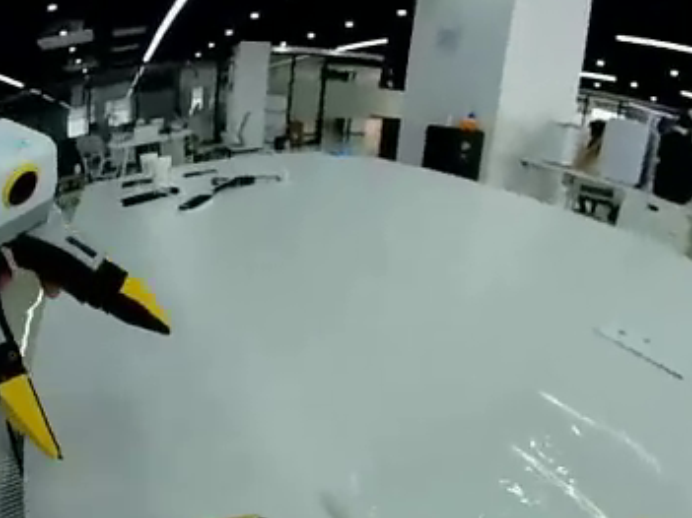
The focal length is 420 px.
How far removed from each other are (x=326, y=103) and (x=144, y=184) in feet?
18.565

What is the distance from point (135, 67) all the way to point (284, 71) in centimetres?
248.7

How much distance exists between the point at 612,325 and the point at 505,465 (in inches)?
11.80

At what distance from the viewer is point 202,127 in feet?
20.901

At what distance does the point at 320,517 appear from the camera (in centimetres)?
21.2

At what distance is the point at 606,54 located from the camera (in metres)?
4.542

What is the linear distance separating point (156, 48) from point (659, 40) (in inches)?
273.26

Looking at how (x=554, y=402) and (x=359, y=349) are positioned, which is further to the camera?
(x=359, y=349)

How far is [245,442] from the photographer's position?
0.271 meters

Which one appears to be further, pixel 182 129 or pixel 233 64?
pixel 233 64

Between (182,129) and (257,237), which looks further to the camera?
(182,129)

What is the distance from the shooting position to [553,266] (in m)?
0.618

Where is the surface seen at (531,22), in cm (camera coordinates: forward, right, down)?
(228.8, 111.0, -165.9)

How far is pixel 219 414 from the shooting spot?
11.66 inches

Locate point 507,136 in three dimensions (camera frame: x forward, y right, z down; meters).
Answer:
(2.521, 1.013, -0.838)

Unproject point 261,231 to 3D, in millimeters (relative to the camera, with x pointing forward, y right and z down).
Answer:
(727, -150, -51)

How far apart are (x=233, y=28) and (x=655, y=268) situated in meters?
6.873

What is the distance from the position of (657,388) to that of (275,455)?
36.1 centimetres

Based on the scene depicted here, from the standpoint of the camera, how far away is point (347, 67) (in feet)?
20.786

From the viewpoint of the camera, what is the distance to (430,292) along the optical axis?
1.670ft

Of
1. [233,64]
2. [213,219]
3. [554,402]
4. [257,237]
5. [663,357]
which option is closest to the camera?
[554,402]

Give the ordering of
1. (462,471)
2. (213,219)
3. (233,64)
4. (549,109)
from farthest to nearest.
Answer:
(233,64) > (549,109) > (213,219) > (462,471)

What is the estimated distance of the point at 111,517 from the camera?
0.651 ft
